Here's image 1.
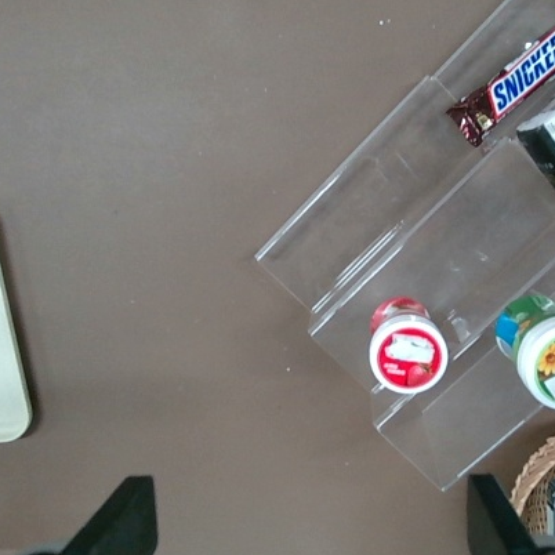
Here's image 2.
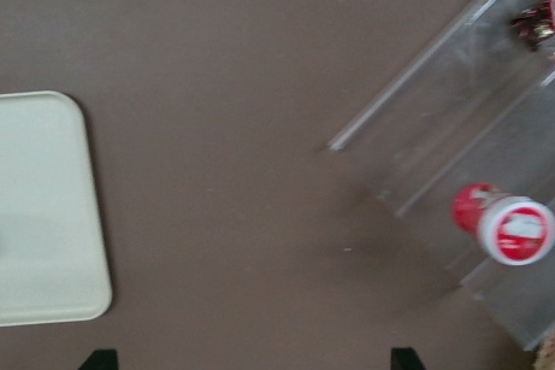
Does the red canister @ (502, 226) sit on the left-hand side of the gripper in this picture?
No.
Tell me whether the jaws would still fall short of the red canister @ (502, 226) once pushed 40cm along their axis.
No.
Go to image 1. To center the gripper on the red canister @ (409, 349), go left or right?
Right.
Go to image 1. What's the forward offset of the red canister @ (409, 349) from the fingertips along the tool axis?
Roughly 21.6cm.
